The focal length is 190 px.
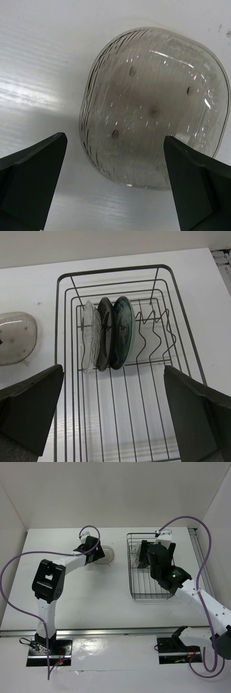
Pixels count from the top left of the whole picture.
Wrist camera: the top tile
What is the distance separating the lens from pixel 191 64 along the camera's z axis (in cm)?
19.2

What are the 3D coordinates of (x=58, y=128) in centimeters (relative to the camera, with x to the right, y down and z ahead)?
(-5.1, 1.2, 17.2)

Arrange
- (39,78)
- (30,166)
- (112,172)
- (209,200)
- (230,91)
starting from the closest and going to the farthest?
(209,200), (30,166), (39,78), (112,172), (230,91)

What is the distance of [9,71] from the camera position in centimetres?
15.9

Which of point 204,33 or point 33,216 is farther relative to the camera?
point 204,33

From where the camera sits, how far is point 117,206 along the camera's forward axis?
0.19m

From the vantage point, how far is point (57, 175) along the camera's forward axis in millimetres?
134

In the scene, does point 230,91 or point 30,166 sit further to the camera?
point 230,91

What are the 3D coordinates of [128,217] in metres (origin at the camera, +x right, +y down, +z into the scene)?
(0.013, 0.106, 0.195)

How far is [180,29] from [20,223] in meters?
0.20

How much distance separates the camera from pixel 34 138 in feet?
0.55

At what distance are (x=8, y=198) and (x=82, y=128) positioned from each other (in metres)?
0.10

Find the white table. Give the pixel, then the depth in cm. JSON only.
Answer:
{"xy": [25, 57], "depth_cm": 16.1}

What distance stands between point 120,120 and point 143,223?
0.377 feet

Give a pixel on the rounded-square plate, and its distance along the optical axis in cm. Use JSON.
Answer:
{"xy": [155, 106], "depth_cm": 19.0}

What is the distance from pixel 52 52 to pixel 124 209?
166 millimetres

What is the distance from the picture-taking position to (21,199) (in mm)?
88

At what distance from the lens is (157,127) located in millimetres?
192

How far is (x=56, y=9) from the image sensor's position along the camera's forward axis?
163 mm
